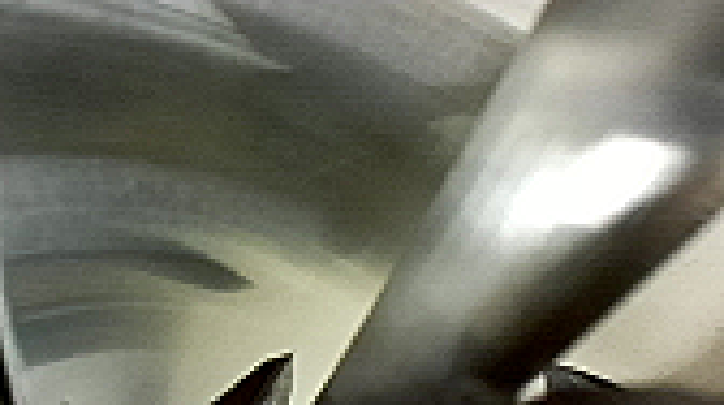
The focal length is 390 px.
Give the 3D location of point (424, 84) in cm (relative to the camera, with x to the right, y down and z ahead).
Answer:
(2.3, -4.3, 14.2)

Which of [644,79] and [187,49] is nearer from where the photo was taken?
[644,79]

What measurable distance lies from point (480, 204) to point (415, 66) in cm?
7.6

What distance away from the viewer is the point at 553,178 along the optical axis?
0.233 feet

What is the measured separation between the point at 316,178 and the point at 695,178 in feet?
0.45

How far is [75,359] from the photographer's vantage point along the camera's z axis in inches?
7.33

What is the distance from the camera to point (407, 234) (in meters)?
0.18

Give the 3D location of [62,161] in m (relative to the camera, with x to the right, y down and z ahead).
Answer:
(-0.114, -0.015, 0.148)

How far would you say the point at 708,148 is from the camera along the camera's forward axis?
0.210 feet

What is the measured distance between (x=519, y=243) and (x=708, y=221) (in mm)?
33

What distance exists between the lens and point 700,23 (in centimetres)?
6.1

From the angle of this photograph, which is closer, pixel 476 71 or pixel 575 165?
pixel 575 165

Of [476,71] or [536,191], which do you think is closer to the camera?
[536,191]

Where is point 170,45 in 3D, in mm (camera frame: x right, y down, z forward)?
(-64, -53, 132)

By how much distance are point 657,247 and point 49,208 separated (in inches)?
7.61

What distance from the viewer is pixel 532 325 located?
0.267ft

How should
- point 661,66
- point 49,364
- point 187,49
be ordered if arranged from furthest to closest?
point 49,364 > point 187,49 > point 661,66

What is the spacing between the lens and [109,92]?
0.14 metres

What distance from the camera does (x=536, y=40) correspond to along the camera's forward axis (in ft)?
0.23

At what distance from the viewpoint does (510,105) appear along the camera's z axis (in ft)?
0.24

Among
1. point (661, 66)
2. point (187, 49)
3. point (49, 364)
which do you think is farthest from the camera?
point (49, 364)

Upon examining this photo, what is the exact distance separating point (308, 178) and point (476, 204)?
11.0cm
